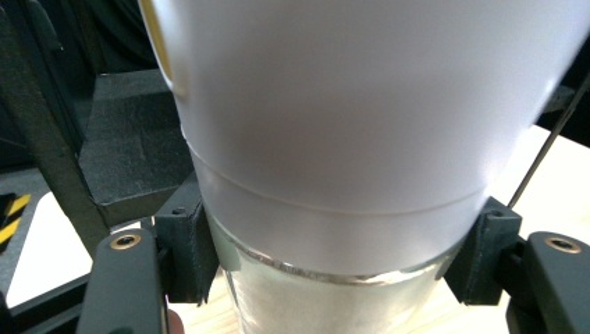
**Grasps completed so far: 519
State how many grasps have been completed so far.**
519 grasps

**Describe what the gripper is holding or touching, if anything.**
The gripper is holding a large, pale, rounded container.

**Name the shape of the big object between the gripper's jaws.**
Round, roughly cylindrical

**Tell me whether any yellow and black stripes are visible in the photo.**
Yes, there are yellow and black stripes at the left edge.

**How far from the camera would you say the spot at pixel [89, 299] is in inches? A rough figure will do.**
2

